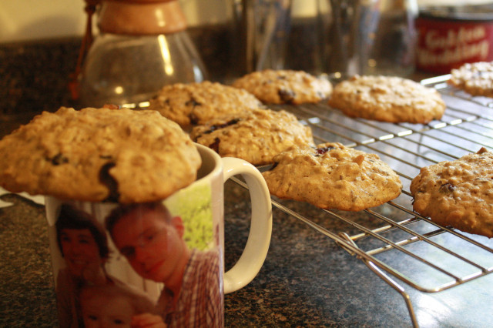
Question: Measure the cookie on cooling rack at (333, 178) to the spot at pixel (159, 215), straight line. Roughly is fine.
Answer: roughly 0.16 meters

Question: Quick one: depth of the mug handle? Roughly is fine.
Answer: roughly 0.39 meters

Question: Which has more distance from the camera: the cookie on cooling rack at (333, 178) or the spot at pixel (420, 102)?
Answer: the spot at pixel (420, 102)

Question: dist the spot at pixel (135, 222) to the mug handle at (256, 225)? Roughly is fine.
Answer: roughly 0.09 meters

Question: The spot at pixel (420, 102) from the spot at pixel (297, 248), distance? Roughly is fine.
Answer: roughly 0.18 meters

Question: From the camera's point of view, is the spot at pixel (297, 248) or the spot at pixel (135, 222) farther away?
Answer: the spot at pixel (297, 248)

